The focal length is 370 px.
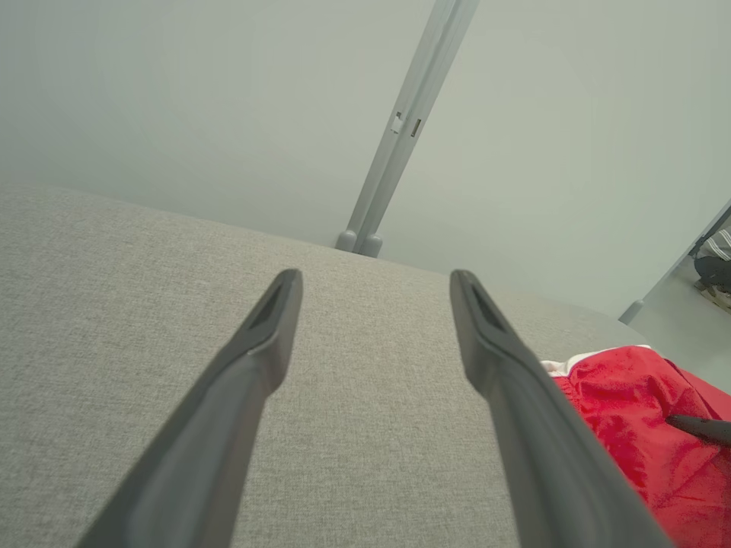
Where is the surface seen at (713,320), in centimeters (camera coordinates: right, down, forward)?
(220.3, 29.8, 227.3)

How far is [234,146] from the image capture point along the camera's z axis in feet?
2.022

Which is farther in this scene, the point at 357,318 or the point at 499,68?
the point at 499,68

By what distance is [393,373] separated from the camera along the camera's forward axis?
0.972 ft

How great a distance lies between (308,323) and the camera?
0.305m

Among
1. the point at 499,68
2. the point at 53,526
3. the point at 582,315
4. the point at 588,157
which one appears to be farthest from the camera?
the point at 588,157

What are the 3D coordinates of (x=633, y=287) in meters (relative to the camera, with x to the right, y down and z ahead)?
(0.801, 0.040, 1.091)

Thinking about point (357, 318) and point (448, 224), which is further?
point (448, 224)

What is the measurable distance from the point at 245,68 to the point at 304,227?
29.3 cm

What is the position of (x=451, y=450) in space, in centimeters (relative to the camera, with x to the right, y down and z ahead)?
(6.0, 12.2, 25.8)

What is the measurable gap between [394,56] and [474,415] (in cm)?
56.3

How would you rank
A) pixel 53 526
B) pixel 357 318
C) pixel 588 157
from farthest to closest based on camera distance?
pixel 588 157, pixel 357 318, pixel 53 526

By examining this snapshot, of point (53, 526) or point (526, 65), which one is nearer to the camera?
point (53, 526)

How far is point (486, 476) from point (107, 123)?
0.671 metres

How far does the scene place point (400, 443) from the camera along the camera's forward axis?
0.812 ft

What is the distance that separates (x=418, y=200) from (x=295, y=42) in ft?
1.207

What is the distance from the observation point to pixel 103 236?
11.95 inches

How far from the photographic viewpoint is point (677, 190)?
906mm

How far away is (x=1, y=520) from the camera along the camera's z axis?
0.474ft

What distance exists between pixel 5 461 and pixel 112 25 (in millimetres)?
563

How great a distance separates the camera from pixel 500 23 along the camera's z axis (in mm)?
611

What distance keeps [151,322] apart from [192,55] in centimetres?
46.2

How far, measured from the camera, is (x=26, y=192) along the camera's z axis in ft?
1.038
